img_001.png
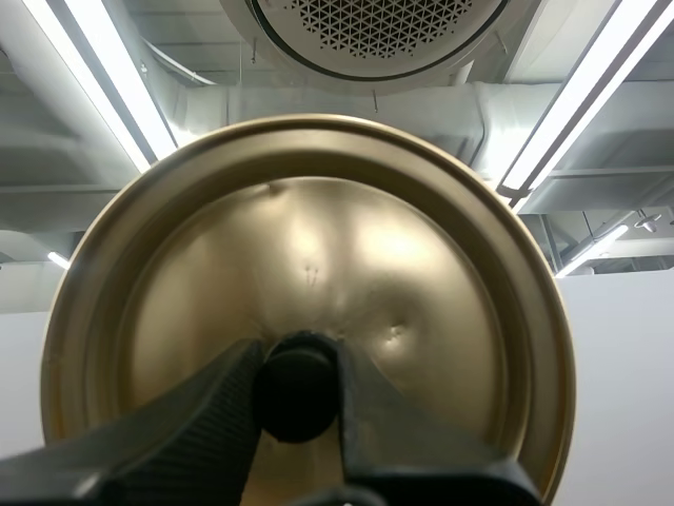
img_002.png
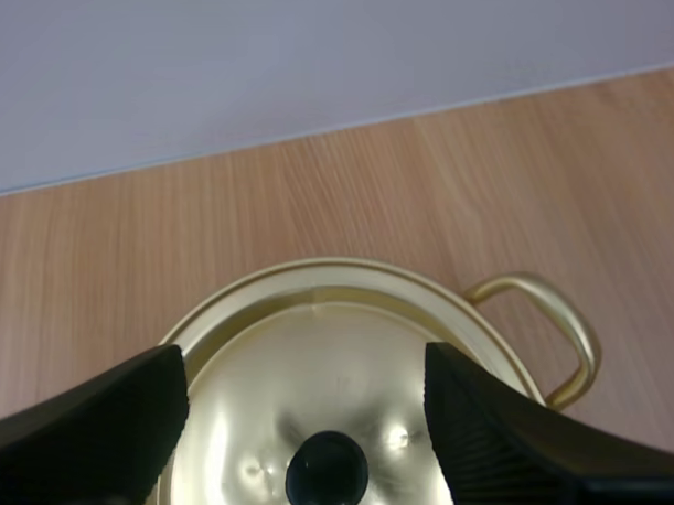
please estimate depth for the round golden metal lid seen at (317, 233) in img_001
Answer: About 0.154 meters
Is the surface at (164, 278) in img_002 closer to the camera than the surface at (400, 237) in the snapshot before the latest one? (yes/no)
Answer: No
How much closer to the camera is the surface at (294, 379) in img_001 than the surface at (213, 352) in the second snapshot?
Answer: 0.070 meters
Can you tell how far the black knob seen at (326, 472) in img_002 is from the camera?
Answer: About 0.135 meters
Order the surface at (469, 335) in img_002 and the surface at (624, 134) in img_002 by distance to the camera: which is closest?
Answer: The surface at (469, 335) in img_002
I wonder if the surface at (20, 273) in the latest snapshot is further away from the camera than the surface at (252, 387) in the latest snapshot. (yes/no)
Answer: Yes
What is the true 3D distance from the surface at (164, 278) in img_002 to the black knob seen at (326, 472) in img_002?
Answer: About 0.175 meters
